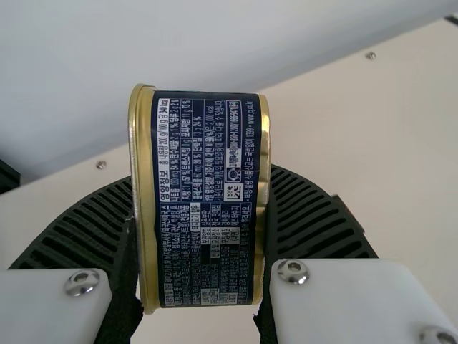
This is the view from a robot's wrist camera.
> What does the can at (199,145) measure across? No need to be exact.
I'd put it at 5 cm.
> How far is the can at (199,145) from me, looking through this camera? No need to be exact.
Depth: 9 cm.
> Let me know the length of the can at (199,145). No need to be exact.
About 8 cm, I think.
